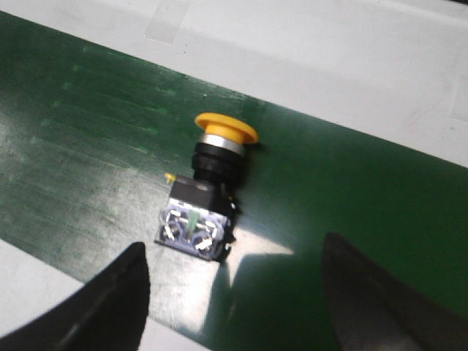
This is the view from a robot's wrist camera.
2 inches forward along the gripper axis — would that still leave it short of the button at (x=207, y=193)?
Yes.
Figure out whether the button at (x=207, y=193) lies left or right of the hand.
Left.
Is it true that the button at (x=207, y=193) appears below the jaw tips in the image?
No.
